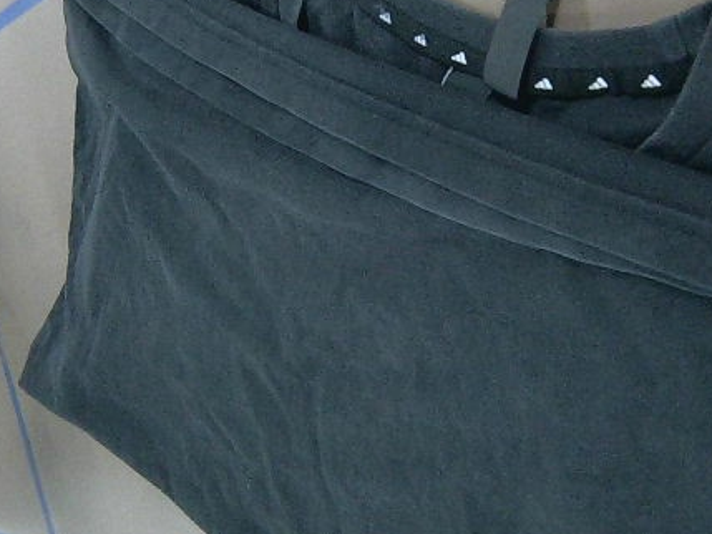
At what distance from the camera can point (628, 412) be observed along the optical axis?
0.29 meters

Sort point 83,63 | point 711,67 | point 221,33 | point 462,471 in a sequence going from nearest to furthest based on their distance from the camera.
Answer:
point 711,67
point 462,471
point 221,33
point 83,63

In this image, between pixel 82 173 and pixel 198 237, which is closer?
pixel 198 237

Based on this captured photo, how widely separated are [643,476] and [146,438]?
325 mm

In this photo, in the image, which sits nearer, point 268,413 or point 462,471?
point 462,471

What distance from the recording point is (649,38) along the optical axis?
0.25 metres

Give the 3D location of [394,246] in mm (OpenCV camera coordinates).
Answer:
(17, -9, 339)

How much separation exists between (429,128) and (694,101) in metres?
0.10

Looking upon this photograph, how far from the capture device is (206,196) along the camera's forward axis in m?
0.41

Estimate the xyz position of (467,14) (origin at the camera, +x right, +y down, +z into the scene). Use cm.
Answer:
(4.3, -9.7, 28.8)

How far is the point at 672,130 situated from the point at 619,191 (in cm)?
2.8

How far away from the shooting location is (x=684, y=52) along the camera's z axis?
0.798 ft

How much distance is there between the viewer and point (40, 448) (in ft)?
2.01

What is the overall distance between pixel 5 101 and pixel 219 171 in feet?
0.72

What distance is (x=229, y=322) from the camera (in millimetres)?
425

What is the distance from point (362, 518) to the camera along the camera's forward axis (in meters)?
0.39

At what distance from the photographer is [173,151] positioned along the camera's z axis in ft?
1.38

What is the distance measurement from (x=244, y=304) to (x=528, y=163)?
7.35 inches

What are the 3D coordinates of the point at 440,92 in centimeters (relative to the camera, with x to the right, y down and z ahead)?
(3.4, -7.0, 30.4)

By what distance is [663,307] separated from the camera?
269 mm

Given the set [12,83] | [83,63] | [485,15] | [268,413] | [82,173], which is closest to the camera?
[485,15]

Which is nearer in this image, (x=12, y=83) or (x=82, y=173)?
(x=82, y=173)

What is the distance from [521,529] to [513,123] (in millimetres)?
173
